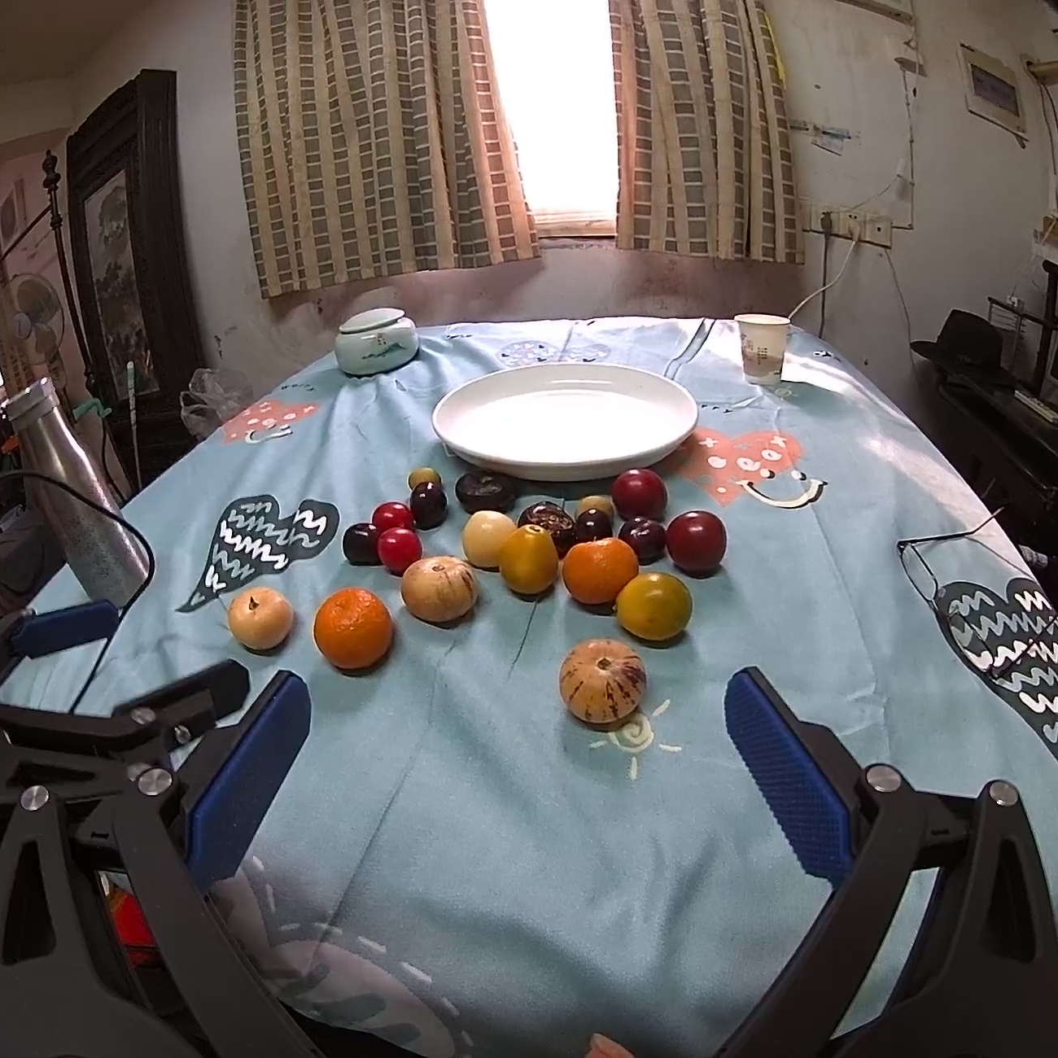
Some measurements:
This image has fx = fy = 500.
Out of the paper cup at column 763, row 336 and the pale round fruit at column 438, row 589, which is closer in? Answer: the pale round fruit
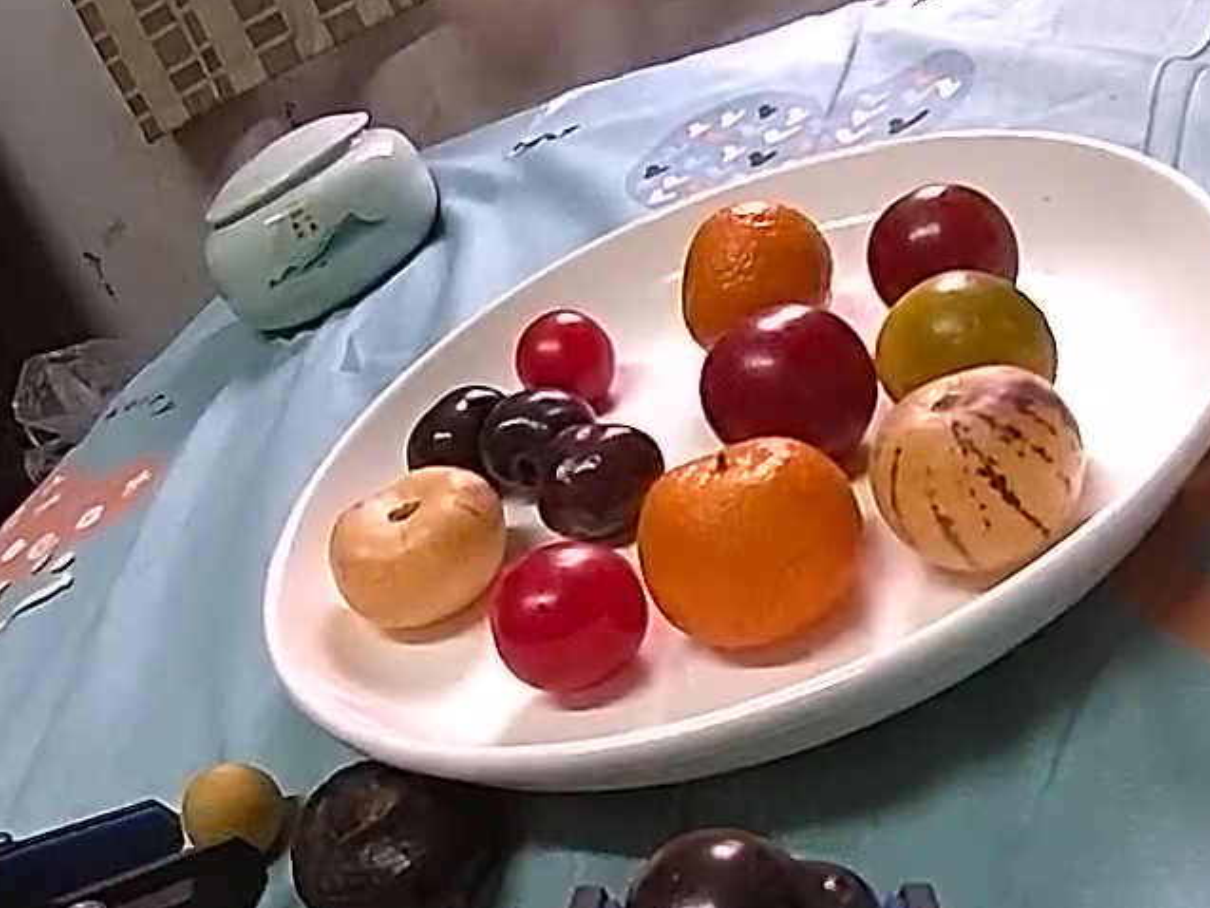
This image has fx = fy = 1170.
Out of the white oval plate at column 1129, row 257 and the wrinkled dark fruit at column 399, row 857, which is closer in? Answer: the wrinkled dark fruit
